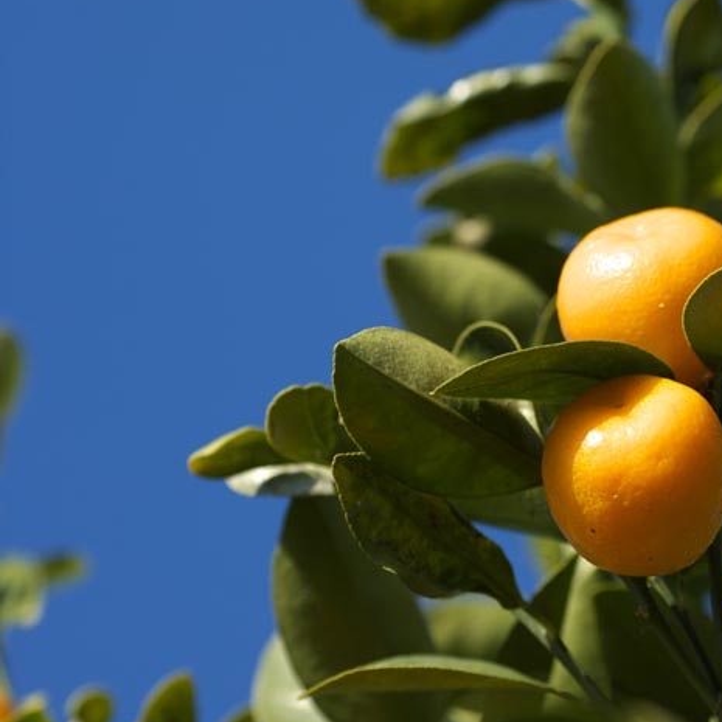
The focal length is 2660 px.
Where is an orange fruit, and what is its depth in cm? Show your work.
Position in the image: (640, 474)
Edges: (623, 376), (657, 573)
Span in pixels = sqrt((657 - 623)**2 + (573 - 376)**2) = 200 px
Actual span ~ 3.9 cm
Depth = focal length * actual span / span in pixels = 2660 * 3.9 / 200 = 51.9 cm
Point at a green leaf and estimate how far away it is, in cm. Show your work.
Position in the image: (435, 677)
Edges: (311, 690), (565, 693)
Span in pixels = sqrt((565 - 311)**2 + (693 - 690)**2) = 254 px
Actual span ~ 5.2 cm
Depth = focal length * actual span / span in pixels = 2660 * 5.2 / 254 = 54.5 cm
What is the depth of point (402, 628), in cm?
61.7
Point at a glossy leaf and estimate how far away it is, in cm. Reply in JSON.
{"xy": [347, 631], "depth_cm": 61.0}
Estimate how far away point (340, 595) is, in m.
0.611
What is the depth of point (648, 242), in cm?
55.5
